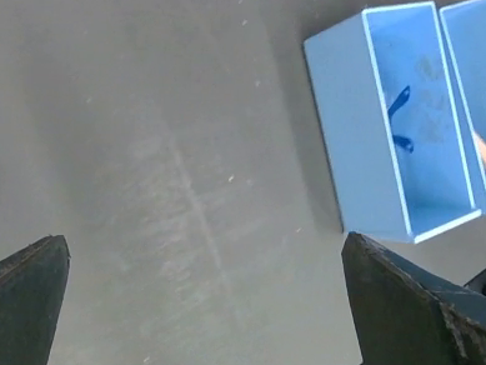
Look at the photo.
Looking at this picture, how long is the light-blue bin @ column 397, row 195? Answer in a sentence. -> I'd put the light-blue bin @ column 397, row 195 at 167 mm.
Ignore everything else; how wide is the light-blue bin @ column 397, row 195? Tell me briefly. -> About 100 mm across.
